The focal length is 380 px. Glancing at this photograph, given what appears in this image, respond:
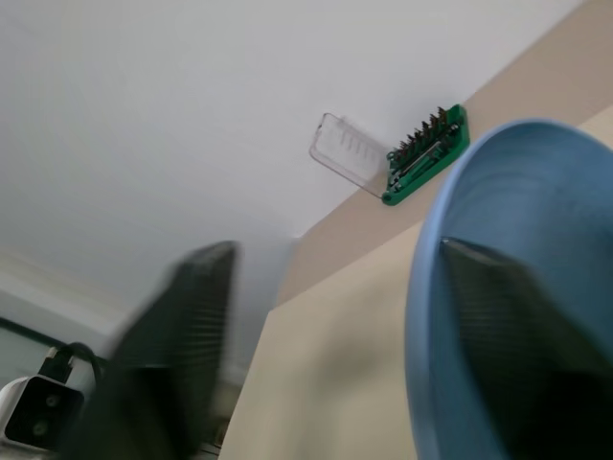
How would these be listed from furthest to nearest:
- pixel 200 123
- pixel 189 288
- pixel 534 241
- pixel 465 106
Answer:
pixel 200 123, pixel 465 106, pixel 534 241, pixel 189 288

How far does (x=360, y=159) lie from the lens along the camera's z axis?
2.048ft

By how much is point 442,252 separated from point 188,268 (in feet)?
0.199

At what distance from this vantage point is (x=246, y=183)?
0.806 meters

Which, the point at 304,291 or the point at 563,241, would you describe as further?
the point at 304,291

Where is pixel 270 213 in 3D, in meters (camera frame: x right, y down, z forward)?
(-0.070, -0.038, 0.856)

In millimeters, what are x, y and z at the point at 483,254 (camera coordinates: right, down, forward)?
(40, 5, 84)

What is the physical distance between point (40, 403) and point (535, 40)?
626 mm

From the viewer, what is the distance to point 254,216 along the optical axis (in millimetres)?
878

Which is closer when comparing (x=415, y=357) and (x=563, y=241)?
(x=415, y=357)

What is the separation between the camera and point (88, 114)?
771 mm

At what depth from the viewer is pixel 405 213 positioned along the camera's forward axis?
54.5 cm

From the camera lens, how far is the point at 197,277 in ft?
0.252

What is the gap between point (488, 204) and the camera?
13.7 centimetres

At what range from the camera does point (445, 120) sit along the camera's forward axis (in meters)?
0.540

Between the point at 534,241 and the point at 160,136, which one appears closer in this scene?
the point at 534,241

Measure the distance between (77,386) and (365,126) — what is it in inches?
21.26

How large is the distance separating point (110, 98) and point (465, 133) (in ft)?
2.128

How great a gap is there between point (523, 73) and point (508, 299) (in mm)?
501

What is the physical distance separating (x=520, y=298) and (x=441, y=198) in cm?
4.2

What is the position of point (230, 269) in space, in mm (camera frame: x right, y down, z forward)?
(-17, 9, 92)

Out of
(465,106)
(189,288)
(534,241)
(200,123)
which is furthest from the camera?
(200,123)

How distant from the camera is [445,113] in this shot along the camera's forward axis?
54.9 centimetres
